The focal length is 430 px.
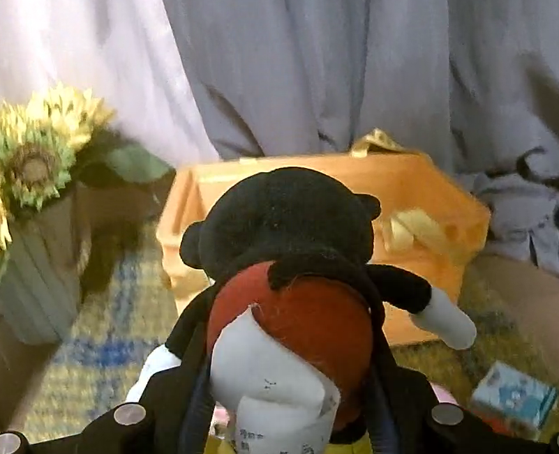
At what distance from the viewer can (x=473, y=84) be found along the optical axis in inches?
20.14

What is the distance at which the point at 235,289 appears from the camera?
100 millimetres

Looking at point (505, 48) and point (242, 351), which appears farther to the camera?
point (505, 48)

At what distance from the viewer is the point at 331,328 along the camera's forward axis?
3.63 inches

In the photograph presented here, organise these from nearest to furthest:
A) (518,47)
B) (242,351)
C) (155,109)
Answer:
(242,351) → (518,47) → (155,109)

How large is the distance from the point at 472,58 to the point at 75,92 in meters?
0.484

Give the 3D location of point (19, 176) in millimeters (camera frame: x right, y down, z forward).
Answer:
(-213, -41, 303)

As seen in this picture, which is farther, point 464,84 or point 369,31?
point 464,84

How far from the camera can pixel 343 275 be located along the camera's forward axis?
102mm

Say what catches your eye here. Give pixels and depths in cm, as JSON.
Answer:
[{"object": "small blue box", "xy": [513, 397], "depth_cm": 30.0}, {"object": "grey vase", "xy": [42, 282], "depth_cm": 38.7}, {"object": "mouse plush", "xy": [286, 226], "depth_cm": 13.2}]

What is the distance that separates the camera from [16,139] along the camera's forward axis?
31.5 centimetres

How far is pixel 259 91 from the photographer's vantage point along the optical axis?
0.476 m

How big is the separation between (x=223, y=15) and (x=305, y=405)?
17.45 inches

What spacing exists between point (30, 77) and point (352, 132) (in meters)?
0.421

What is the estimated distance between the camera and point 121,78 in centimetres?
46.8

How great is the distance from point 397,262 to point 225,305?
286 mm

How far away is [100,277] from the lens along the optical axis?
0.518m

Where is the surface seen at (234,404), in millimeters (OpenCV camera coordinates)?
(-10, 38, 86)
